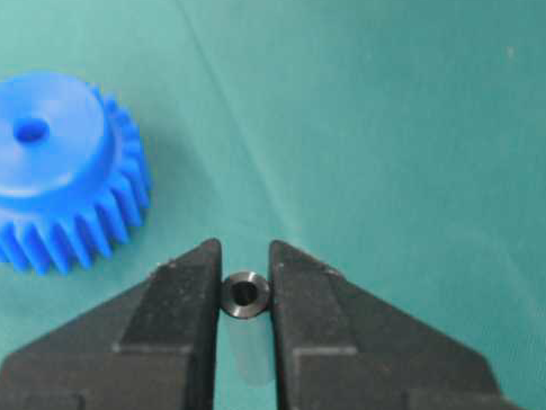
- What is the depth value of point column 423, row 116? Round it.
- approximately 34 cm
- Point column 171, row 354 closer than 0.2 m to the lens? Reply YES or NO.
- YES
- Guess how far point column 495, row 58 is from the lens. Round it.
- approximately 36 cm
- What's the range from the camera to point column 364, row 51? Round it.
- approximately 36 cm
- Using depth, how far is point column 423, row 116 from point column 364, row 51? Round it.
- approximately 5 cm
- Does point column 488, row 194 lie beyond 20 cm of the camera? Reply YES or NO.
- YES
